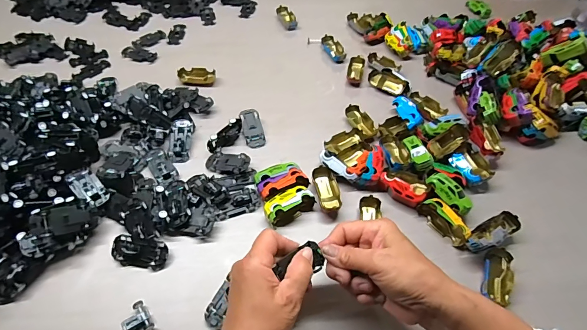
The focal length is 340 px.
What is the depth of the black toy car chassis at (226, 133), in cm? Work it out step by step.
Edge pixels: (207, 149), (241, 120)
Physical span: about 6.7 cm
Span in pixels = sqrt((241 - 207)^2 + (149 - 120)^2) = 45 px
Distance from the camera = focal length * physical span / span in pixels = 340 * 6.7 / 45 = 50.6 cm
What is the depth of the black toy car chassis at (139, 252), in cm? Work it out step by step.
Edge pixels: (111, 247), (168, 256)
Physical span: about 6.8 cm
Span in pixels = sqrt((168 - 111)^2 + (256 - 247)^2) = 58 px
Distance from the camera = focal length * physical span / span in pixels = 340 * 6.8 / 58 = 39.9 cm
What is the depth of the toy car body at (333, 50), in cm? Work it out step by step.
Edge pixels: (322, 36), (344, 61)
Physical span: about 6.2 cm
Span in pixels = sqrt((344 - 322)^2 + (61 - 36)^2) = 33 px
Distance from the camera = focal length * physical span / span in pixels = 340 * 6.2 / 33 = 63.9 cm
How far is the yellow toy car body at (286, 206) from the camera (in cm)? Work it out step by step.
Edge pixels: (266, 218), (312, 193)
Physical span: about 6.8 cm
Span in pixels = sqrt((312 - 266)^2 + (218 - 193)^2) = 52 px
Distance from the camera = focal length * physical span / span in pixels = 340 * 6.8 / 52 = 44.5 cm
